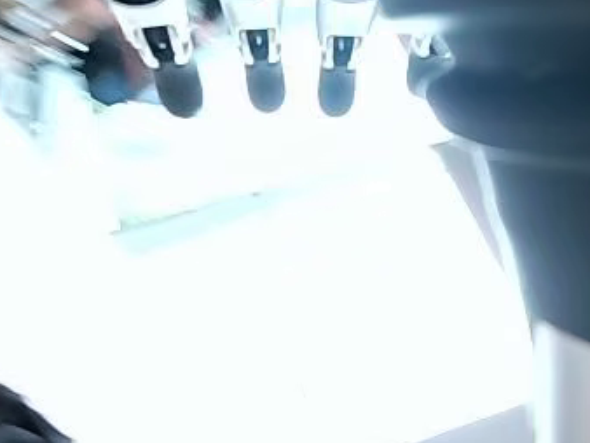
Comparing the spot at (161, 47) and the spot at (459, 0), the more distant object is the spot at (161, 47).
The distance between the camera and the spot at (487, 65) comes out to 6.0 cm.
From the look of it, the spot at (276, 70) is 17.5 cm from the camera.
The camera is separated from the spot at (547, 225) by 6.0 cm.
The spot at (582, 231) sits 5.8 cm from the camera.
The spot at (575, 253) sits 6.0 cm from the camera.
